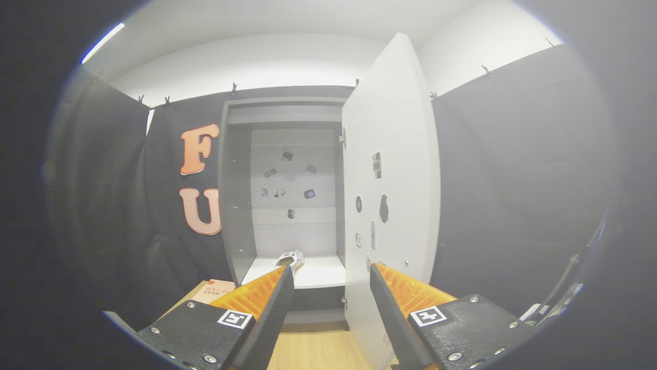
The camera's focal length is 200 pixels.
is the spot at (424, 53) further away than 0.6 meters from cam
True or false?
True
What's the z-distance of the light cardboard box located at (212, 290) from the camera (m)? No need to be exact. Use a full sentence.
Measured from the camera, the light cardboard box located at (212, 290) is 0.7 meters away.
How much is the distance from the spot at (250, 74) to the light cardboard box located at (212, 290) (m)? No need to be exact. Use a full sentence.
The spot at (250, 74) and the light cardboard box located at (212, 290) sit about 1.6 meters from each other.
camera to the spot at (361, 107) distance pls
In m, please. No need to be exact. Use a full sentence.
Judging by eye, the spot at (361, 107) is 0.4 meters from the camera.
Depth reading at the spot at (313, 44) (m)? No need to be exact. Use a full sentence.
From where the picture was taken, the spot at (313, 44) is about 1.4 meters away.
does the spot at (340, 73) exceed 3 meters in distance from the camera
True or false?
False
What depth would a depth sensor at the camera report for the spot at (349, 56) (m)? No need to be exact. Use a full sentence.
Looking through the camera, the spot at (349, 56) is about 1.4 meters away.
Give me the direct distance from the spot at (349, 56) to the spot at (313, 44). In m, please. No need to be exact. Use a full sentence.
The distance of the spot at (349, 56) from the spot at (313, 44) is about 0.3 meters.
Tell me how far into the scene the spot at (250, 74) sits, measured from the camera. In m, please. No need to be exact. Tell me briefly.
The depth of the spot at (250, 74) is 1.2 meters.
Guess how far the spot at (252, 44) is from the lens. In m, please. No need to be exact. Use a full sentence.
The range from the camera to the spot at (252, 44) is 1.2 meters.
